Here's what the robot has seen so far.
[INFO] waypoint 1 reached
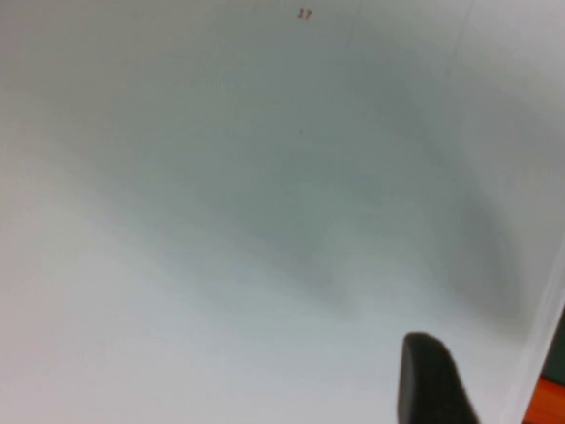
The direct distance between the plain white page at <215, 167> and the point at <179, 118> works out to 0.7 inches.
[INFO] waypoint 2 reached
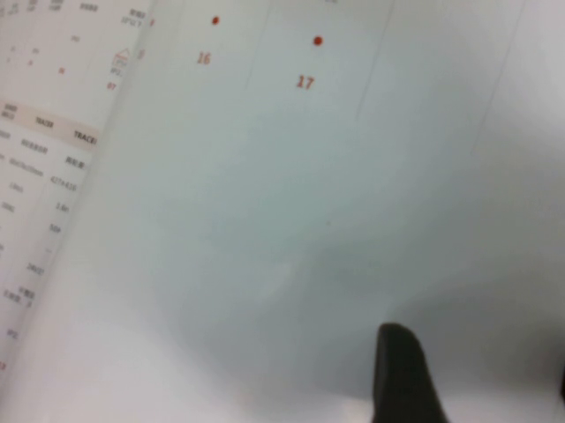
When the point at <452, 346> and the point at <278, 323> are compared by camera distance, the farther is the point at <278, 323>.
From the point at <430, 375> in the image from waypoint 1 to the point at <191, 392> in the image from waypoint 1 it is 3.4 inches.
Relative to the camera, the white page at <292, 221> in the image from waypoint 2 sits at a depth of 6.1 inches.
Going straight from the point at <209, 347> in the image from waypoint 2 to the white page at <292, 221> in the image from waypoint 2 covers 1.7 inches.
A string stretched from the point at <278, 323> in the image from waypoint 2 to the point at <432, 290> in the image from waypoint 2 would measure 1.7 inches.
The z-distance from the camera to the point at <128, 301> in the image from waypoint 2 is 6.1 inches.
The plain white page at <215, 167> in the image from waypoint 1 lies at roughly 6.4 inches from the camera.
